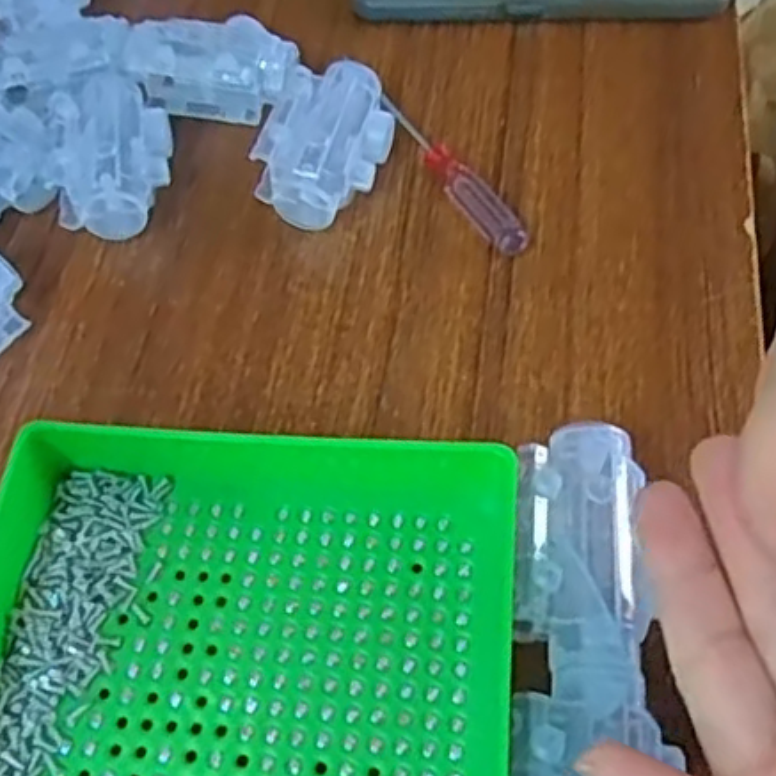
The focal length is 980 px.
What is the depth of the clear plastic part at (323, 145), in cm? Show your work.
Edges: (368, 67), (282, 221)
Real size ≈ 6.9 cm
Size in the image = √((368 - 282)² + (221 - 67)²) = 176 px
Distance from the camera = focal length · real size / size in the image = 980 · 6.9 / 176 = 38.4 cm
